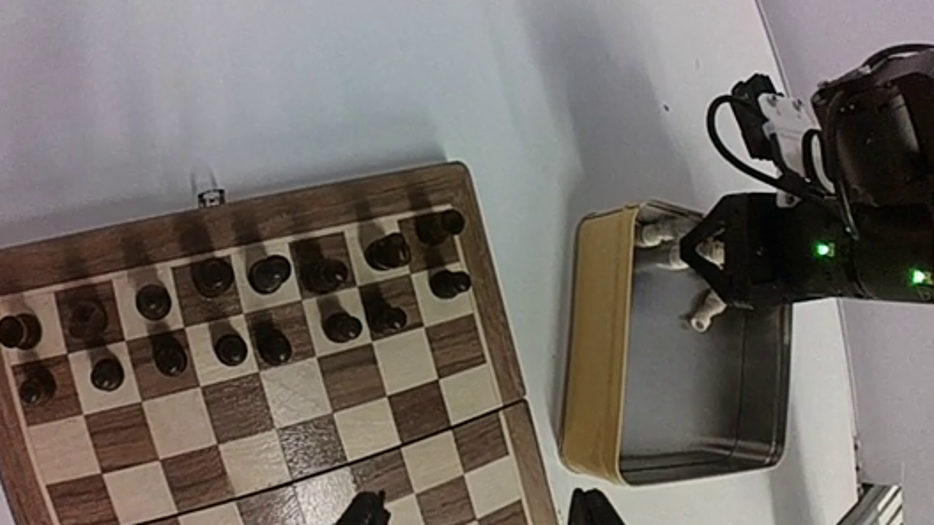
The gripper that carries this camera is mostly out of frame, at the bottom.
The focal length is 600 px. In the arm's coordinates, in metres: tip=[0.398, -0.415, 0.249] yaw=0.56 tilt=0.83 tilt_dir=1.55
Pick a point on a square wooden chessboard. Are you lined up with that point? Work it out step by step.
Square wooden chessboard: pixel (184, 448)
Spot straight below the gripper: (260, 399)
Offset right in the picture ≈ -0.038 m
Offset up in the picture ≈ -0.026 m
Picture right, in the arm's axes = (cos(yaw), sin(yaw)) = (cos(0.56), sin(0.56)) = (0.847, 0.531)
Picture up, in the arm's axes = (-sin(yaw), cos(yaw)) = (-0.531, 0.847)
Move = offset right * picture right + offset up * picture up = -0.038 * (0.847, 0.531) + (-0.026) * (-0.531, 0.847) = (-0.018, -0.042) m
New position = tip + move = (0.398, -0.415) + (-0.018, -0.042) = (0.380, -0.457) m
Distance to move = sqrt((-0.018)^2 + (-0.042)^2) = 0.046 m
Lined up (within 0.02 m)? 0.046 >= 0.02, so no
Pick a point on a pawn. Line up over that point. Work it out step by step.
Pawn: pixel (448, 285)
Spot straight below the gripper: (260, 399)
Offset right in the picture ≈ 0.098 m
Offset up in the picture ≈ 0.062 m
Picture right, in the arm's axes = (cos(yaw), sin(yaw)) = (cos(0.56), sin(0.56)) = (0.847, 0.531)
Picture up, in the arm's axes = (-sin(yaw), cos(yaw)) = (-0.531, 0.847)
Move = offset right * picture right + offset up * picture up = 0.098 * (0.847, 0.531) + 0.062 * (-0.531, 0.847) = (0.050, 0.105) m
New position = tip + move = (0.398, -0.415) + (0.050, 0.105) = (0.448, -0.310) m
Distance to move = sqrt(0.050^2 + 0.105^2) = 0.116 m
Lined up before moving (within 0.02 m)? 0.116 >= 0.02, so no
